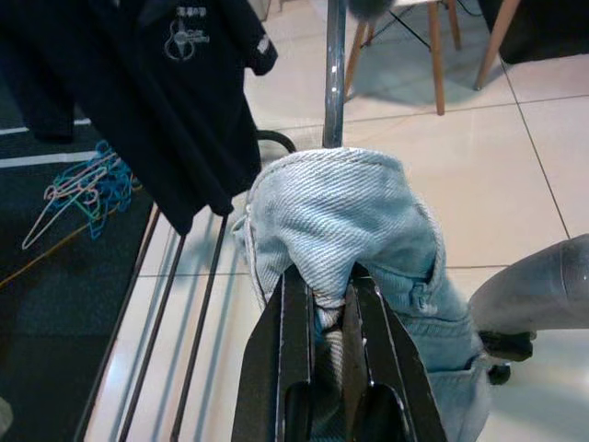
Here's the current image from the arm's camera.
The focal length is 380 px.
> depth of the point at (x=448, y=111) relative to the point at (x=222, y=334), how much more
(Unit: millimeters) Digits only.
266
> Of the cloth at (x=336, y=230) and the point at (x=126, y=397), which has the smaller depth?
cloth at (x=336, y=230)
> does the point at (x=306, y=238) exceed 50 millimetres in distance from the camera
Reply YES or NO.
YES
